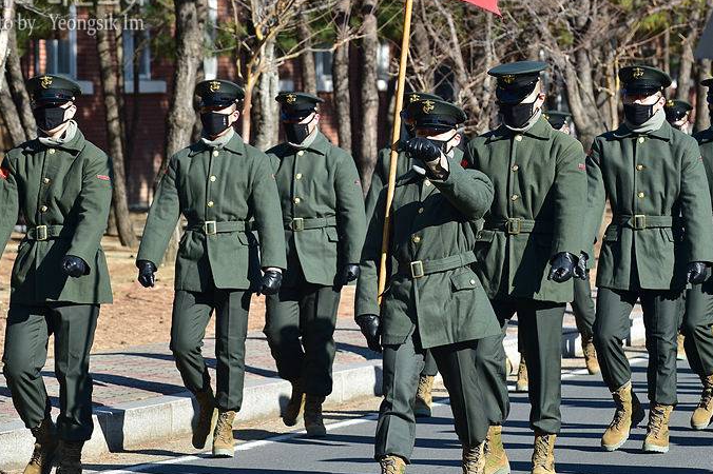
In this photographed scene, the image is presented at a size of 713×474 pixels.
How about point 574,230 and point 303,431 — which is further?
point 303,431

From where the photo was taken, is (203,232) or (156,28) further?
(156,28)

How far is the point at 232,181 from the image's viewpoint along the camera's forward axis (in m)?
14.9

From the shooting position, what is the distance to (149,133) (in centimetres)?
5694

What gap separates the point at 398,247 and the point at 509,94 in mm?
1347

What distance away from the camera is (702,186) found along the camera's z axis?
14763 mm

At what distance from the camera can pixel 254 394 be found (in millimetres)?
17418

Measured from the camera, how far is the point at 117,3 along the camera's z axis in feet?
136

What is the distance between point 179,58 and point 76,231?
760 inches

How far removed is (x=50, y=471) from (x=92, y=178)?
5.24 ft

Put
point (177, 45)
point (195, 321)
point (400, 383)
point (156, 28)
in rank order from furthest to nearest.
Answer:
point (156, 28)
point (177, 45)
point (195, 321)
point (400, 383)

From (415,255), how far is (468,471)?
1137 millimetres

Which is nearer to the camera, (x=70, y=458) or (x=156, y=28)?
(x=70, y=458)

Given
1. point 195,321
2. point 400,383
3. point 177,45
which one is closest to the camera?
point 400,383

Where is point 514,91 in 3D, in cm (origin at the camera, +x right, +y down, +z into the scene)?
(79, -73, 1304)

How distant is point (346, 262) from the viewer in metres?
16.8

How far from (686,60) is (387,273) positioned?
43552 mm

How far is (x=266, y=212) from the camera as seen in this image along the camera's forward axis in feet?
49.0

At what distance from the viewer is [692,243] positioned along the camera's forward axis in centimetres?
1454

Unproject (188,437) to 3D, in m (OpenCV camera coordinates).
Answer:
(-1.06, 1.27, 16.42)

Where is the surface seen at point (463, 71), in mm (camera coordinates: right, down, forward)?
(1399, -2171, 33952)

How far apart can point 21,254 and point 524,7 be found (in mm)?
22021

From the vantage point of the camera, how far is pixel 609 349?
48.5 feet
